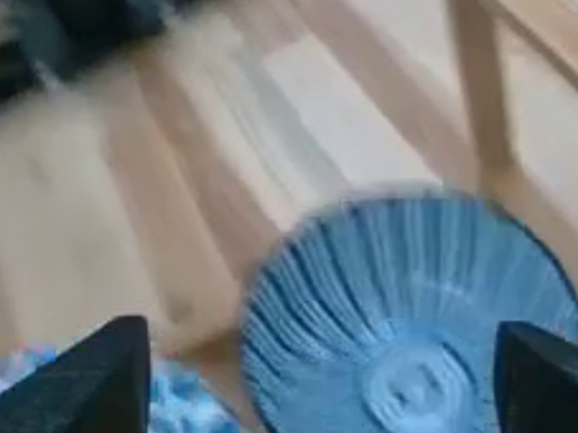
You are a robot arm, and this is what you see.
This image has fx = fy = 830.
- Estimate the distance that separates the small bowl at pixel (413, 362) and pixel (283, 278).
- Approximately 6.8 cm.
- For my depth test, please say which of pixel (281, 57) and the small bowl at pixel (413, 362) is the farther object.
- pixel (281, 57)
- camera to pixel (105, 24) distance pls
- Its depth is about 66.6 cm.
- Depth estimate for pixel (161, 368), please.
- 36.3 cm, roughly.
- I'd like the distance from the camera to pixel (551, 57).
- Roughly 29.5 cm from the viewpoint.
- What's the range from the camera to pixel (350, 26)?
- Around 60.7 cm.
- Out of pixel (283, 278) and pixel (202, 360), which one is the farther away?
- Probably pixel (202, 360).
